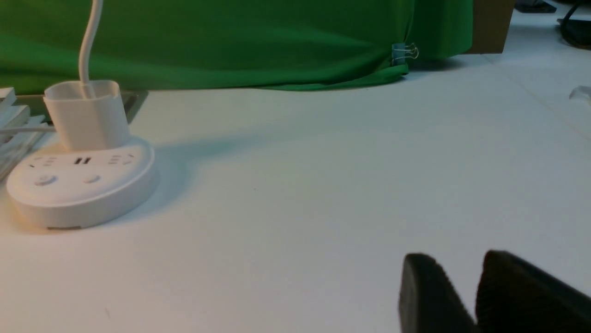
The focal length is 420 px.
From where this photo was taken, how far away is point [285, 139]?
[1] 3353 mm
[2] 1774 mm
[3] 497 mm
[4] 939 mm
3
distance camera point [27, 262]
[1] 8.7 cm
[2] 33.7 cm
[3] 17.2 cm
2
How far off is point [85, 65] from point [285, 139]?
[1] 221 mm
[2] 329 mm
1
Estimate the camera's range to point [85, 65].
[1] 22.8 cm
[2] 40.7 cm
2
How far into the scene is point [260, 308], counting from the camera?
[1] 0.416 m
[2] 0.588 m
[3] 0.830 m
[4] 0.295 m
4
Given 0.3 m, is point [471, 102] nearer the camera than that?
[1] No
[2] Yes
1
